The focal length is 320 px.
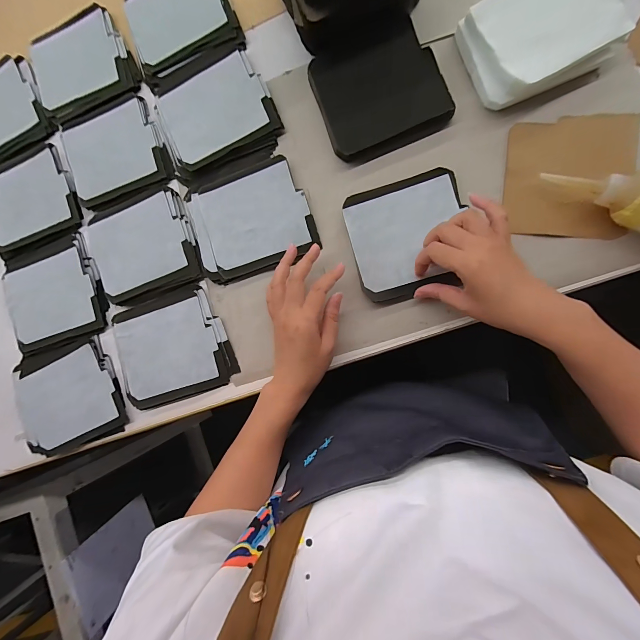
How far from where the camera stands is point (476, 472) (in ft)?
0.759

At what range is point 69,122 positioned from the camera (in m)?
0.445

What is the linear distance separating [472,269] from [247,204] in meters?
0.279

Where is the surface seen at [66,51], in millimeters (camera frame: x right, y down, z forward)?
(-360, -382, 451)

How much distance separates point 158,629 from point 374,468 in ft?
0.536

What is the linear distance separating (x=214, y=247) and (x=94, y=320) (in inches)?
7.74

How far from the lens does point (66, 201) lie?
0.445 meters

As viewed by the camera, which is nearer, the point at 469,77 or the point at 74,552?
the point at 469,77

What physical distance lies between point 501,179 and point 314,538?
40.1 cm

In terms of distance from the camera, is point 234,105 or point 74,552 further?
point 74,552

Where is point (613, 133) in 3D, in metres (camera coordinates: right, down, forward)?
(0.314, -0.199, 0.339)

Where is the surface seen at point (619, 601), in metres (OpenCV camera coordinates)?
(0.151, 0.142, 0.160)

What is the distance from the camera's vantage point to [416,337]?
37.0 centimetres

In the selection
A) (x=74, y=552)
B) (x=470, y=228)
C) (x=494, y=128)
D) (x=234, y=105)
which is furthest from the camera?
(x=74, y=552)

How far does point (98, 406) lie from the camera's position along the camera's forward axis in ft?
1.368

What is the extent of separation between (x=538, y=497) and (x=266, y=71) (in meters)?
0.522

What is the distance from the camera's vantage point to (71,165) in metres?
0.450

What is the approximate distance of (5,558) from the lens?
109.3 cm

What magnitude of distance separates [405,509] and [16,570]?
1636mm

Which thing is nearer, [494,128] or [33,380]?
[494,128]

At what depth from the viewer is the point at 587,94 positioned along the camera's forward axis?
35.1 cm

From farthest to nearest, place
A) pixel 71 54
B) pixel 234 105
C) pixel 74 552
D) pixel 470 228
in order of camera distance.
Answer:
pixel 74 552, pixel 71 54, pixel 234 105, pixel 470 228

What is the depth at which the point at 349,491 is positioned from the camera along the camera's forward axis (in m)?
0.236
